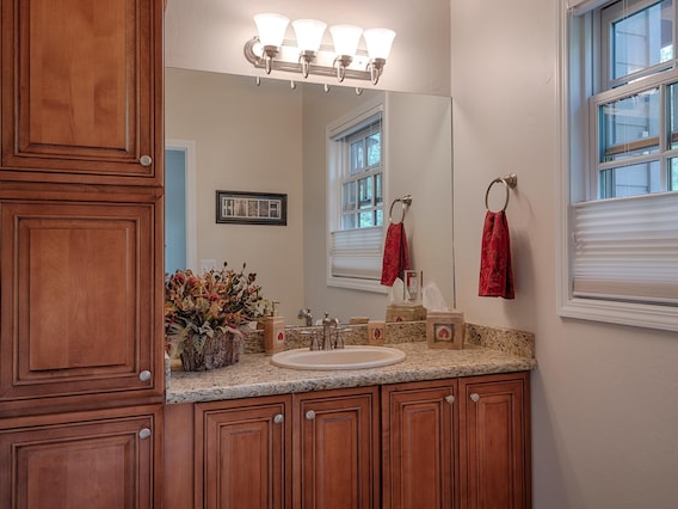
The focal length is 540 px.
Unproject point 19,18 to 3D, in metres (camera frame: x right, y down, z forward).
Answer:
(-0.89, -0.66, 1.53)

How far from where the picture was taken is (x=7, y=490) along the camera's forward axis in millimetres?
1509

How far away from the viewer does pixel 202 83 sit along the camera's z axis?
2262 millimetres

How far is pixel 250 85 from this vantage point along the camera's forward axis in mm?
2347

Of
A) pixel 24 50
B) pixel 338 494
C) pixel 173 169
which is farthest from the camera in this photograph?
pixel 173 169

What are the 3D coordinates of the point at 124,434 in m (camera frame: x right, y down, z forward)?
(-0.64, 0.54, 1.62)

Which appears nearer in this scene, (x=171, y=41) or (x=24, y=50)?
(x=24, y=50)

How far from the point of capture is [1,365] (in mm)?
1508

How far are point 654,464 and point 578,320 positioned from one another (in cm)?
50

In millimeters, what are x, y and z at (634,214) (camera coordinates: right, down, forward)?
(938, -127, 1702)

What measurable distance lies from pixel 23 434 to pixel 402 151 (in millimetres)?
1901

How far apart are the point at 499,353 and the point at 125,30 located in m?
1.83

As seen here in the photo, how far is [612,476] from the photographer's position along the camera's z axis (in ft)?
5.88

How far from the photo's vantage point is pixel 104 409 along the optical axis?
161 centimetres

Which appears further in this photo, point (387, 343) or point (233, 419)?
point (387, 343)

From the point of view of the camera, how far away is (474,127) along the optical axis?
2.50 meters

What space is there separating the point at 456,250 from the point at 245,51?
4.35ft

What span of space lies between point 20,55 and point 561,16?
5.90 ft

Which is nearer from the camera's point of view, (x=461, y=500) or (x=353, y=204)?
(x=461, y=500)

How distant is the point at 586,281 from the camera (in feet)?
6.19

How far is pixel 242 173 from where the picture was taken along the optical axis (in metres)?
2.36

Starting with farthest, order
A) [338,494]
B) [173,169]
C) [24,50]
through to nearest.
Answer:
[173,169] > [338,494] > [24,50]

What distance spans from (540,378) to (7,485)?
71.4 inches
